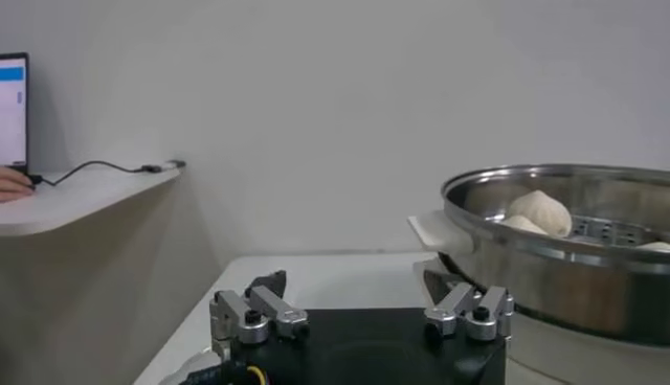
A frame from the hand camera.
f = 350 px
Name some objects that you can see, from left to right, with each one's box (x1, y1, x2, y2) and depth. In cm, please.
1. laptop: [0, 52, 28, 173]; 67.7 cm
2. black cable: [28, 160, 186, 187]; 61.8 cm
3. stainless steel steamer pot: [442, 164, 670, 345]; 24.0 cm
4. white steamed bun: [500, 216, 546, 234]; 37.5 cm
5. white steamed bun: [507, 190, 572, 236]; 41.5 cm

